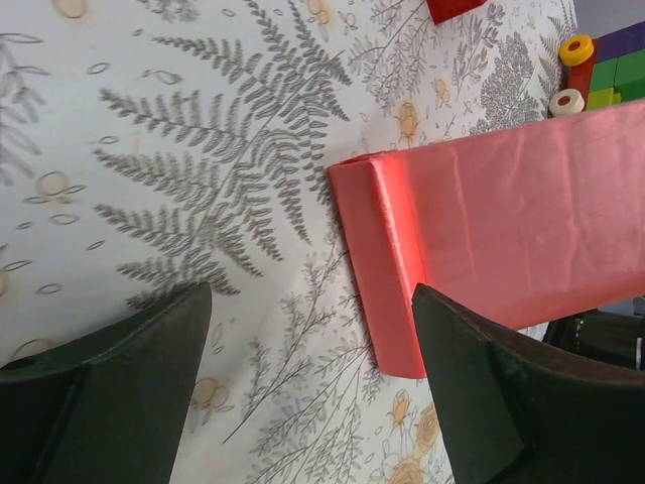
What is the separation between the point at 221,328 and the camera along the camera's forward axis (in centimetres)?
15.9

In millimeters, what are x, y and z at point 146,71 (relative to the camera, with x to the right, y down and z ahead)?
(-59, -61, 137)

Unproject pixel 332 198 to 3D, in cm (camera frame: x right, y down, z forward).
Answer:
(0.9, -2.3, 19.6)

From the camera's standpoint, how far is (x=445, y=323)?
0.379 feet

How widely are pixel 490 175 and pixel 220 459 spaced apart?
0.173m

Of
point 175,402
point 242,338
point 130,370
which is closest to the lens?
point 130,370

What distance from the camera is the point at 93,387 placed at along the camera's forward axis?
0.074 m

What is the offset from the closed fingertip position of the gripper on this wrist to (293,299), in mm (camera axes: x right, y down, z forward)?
(-8, 7, 33)

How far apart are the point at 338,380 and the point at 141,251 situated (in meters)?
0.119

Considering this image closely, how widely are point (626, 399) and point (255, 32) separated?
0.561 feet

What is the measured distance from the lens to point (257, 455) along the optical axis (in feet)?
0.564

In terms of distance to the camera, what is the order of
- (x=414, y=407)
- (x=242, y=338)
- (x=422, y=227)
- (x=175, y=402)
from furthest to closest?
(x=414, y=407) → (x=422, y=227) → (x=242, y=338) → (x=175, y=402)

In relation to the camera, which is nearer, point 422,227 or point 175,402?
point 175,402

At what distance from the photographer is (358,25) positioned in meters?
0.204

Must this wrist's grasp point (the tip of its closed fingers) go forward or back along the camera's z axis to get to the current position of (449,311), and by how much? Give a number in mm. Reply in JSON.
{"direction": "back", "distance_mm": 36}

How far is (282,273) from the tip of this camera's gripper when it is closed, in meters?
0.032

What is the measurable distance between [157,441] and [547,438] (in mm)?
91

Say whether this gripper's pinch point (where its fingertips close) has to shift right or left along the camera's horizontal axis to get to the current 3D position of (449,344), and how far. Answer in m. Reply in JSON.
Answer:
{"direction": "right", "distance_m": 0.040}

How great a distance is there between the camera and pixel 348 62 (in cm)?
20.0

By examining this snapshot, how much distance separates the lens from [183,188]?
0.481ft

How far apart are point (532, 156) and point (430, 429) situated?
18.4cm

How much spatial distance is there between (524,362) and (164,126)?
0.433 feet

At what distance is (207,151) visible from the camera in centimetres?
15.2

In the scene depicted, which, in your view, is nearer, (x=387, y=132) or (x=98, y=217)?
(x=98, y=217)

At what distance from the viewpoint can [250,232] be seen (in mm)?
166

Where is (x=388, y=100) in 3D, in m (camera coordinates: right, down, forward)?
(0.042, -0.082, 0.222)

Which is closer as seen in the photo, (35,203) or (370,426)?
(35,203)
